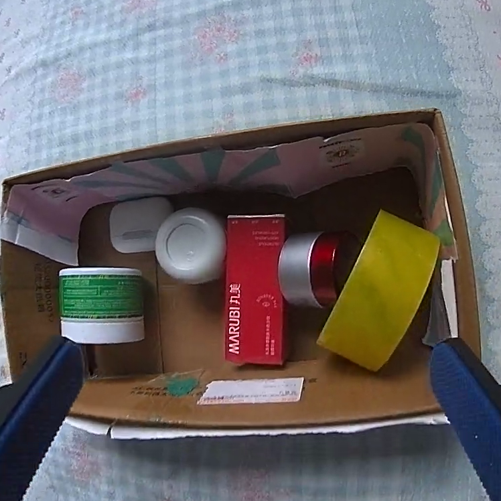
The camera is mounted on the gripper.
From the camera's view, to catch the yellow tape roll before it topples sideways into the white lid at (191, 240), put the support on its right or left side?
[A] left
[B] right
[A] left
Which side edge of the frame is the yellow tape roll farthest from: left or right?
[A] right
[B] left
[B] left
